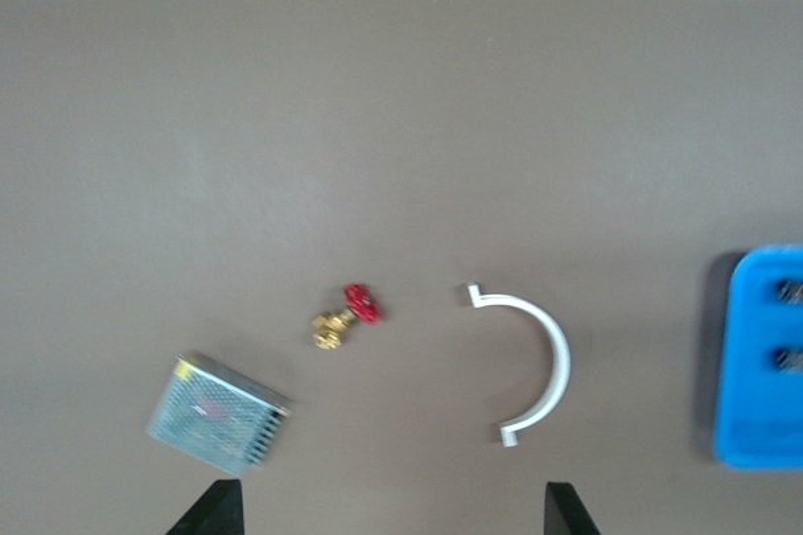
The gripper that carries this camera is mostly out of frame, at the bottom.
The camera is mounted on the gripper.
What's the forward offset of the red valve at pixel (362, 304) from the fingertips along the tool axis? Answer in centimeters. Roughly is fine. 40 cm
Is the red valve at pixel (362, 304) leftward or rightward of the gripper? left
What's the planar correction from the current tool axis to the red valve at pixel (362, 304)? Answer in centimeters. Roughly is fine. left: 6 cm; up: 4 cm
